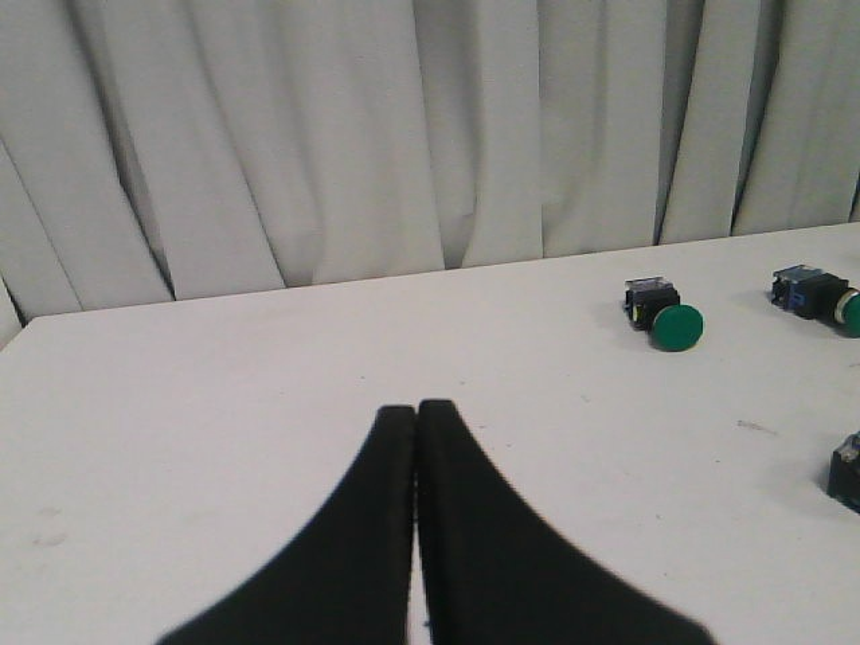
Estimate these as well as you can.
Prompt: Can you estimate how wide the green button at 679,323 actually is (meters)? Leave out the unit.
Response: 0.04

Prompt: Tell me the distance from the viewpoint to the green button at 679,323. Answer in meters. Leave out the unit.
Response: 0.50

